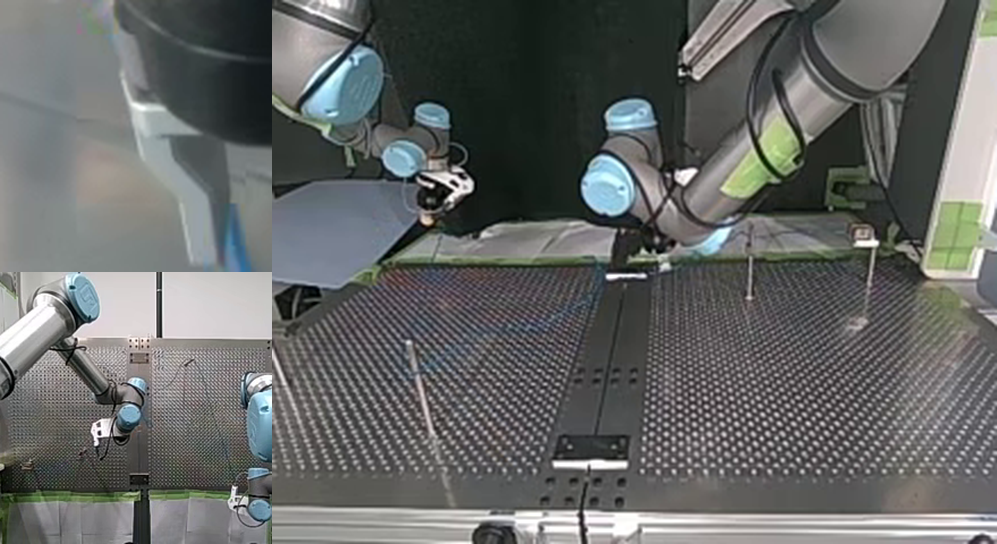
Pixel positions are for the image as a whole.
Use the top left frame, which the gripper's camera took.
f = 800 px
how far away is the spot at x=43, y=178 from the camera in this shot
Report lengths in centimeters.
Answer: 28.9 centimeters.
